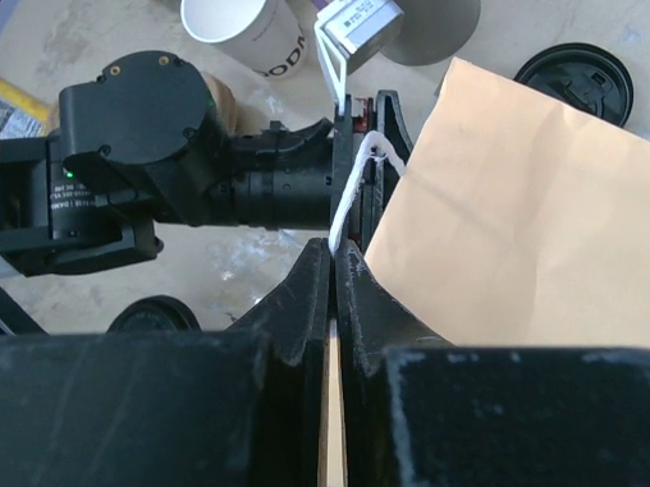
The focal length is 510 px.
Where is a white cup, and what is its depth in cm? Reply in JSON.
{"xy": [236, 12], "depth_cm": 45.4}
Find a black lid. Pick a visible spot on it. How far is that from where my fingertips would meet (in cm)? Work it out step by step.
Where the fingertips would meet: pixel (334, 249), depth ~ 14.9 cm
Black lid: pixel (582, 76), depth ~ 40.5 cm
Forward = object depth - fingertip depth = 40.5 - 14.9 = 25.6 cm
Right of the fingertips ~ 19.9 cm
Down from the fingertips ~ -11.0 cm
Total distance = sqrt(forward**2 + right**2 + down**2) = sqrt(25.6**2 + 19.9**2 + (-11.0)**2) = 34.2 cm
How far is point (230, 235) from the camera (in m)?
0.50
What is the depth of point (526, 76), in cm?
41.4
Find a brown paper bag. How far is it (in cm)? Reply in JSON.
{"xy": [540, 226], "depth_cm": 22.5}
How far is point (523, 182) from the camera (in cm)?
22.6
